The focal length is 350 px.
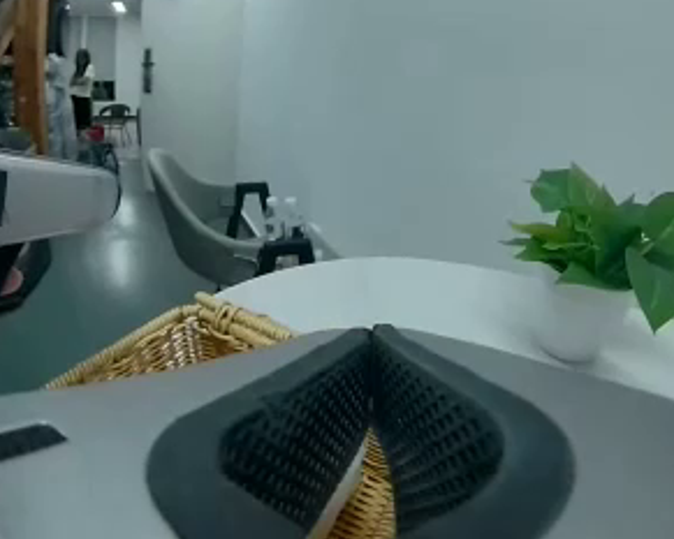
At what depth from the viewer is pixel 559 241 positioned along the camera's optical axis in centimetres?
28.8

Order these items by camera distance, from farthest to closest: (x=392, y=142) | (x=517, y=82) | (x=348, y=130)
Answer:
(x=348, y=130) > (x=392, y=142) > (x=517, y=82)

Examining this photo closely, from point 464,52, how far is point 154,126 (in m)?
2.656

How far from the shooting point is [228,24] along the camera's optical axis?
1919 mm

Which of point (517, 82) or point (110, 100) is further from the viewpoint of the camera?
point (110, 100)

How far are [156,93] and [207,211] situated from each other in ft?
6.239

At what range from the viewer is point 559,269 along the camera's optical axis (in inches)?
11.32

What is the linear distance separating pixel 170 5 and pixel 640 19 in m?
2.842

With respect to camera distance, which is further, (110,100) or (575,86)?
(110,100)

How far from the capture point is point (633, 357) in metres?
0.326

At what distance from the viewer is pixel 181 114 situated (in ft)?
7.659

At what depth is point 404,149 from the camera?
2.604 ft

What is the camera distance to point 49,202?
0.114 m

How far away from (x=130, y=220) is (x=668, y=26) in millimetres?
2805

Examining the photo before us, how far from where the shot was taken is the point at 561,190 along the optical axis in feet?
1.020

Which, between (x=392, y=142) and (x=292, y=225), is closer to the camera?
(x=392, y=142)

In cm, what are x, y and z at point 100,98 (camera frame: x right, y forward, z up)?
(-286.4, 341.9, 181.1)

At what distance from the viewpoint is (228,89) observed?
2.140 meters

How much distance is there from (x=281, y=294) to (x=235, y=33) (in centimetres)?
226.1

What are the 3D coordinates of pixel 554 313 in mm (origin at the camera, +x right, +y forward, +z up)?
(209, 318, -53)

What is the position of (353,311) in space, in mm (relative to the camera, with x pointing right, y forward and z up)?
(18, 408, -47)

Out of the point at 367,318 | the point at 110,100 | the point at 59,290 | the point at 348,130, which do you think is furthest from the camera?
the point at 110,100

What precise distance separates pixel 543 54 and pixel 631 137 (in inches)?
7.73
